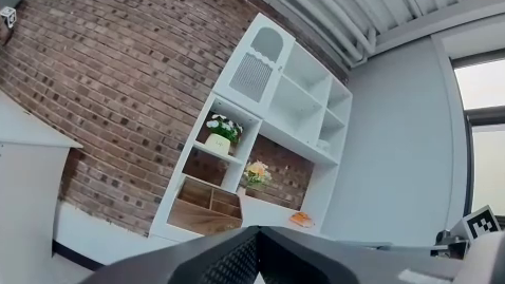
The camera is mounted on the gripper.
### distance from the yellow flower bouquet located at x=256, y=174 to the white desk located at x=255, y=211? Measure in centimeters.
33.2 cm

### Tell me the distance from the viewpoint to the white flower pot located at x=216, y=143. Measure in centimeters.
76.3 cm

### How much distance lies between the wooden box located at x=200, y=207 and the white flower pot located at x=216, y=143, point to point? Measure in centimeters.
42.1 cm

